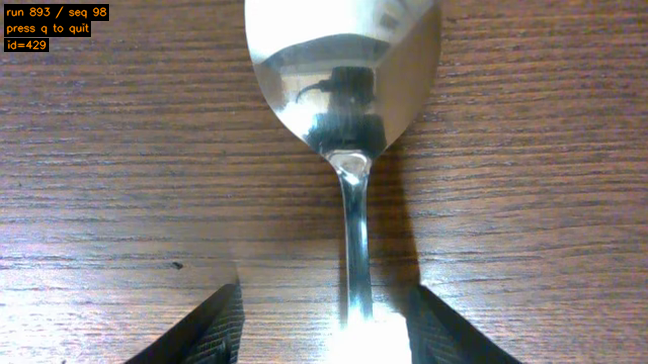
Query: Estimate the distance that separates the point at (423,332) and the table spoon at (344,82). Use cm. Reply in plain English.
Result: roughly 6.2cm
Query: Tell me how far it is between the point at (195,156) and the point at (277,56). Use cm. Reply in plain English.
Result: It comes to 3.6cm.
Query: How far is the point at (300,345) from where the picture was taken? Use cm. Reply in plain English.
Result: Maybe 10.2cm.
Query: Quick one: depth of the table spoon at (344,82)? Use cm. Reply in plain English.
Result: Roughly 7.1cm.
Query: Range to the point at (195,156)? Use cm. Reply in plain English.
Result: Around 8.8cm.
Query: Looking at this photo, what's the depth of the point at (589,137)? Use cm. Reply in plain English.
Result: That's 8.6cm.
